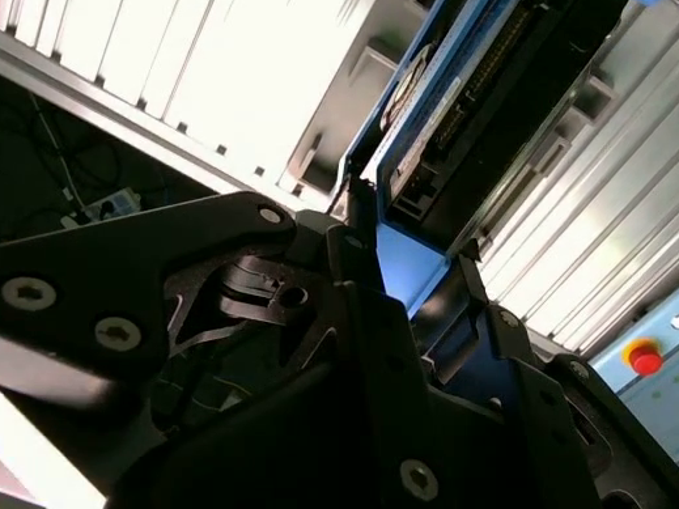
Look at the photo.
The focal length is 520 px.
Taking depth into account, what's the distance between the disk at [491, 85] and pixel [374, 89]? (in meters) Number only.
0.329

Pixel [530, 187] is less than 0.6 m from camera, true? Return a boolean.
true

distance camera the disk at [491, 85]
(in meters) Number only.
0.127

How far off is pixel [467, 390] from whoever took this picture? (in meters) Number only.
0.111

